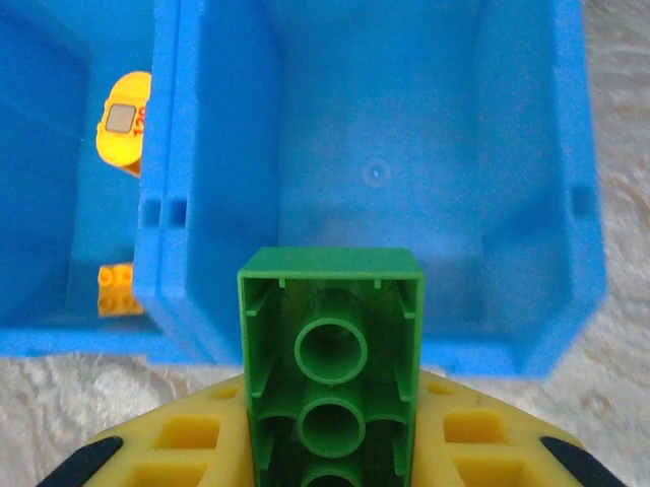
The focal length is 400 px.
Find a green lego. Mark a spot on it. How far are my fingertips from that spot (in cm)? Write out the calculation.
Where the fingertips would meet: at (330, 394), depth ≈ 9.3 cm
Green lego: at (332, 315), depth ≈ 6.7 cm
Forward = object depth - fingertip depth = 6.7 - 9.3 = -2.6 cm
Right of the fingertips ≈ 0.0 cm
Down from the fingertips ≈ -2.3 cm
Total distance = sqrt(forward^2 + right^2 + down^2) = sqrt((-2.6)^2 + 0.0^2 + (-2.3)^2) = 3.5 cm
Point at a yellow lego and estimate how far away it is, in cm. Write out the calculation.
Pixel: (120, 129)
Edge pixels: (116, 166), (128, 73)
Apparent size = sqrt((128 - 116)^2 + (166 - 73)^2) = 94 px
Actual size ≈ 6.2 cm
Depth = focal length * actual size / apparent size = 400 * 6.2 / 94 = 26.4 cm
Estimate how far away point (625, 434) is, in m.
0.212
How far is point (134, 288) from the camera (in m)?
0.148
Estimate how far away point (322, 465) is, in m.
0.075
